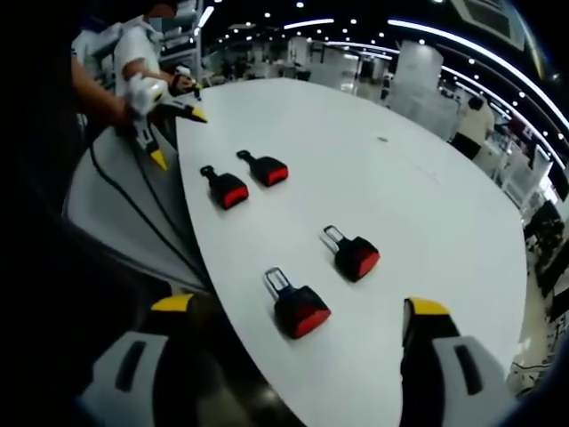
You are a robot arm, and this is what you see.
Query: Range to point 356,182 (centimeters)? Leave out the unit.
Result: 37.3
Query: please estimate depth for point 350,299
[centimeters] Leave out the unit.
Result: 21.6
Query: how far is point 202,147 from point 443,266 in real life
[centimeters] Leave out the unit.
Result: 62.4
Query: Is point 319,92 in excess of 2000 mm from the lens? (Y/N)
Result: N
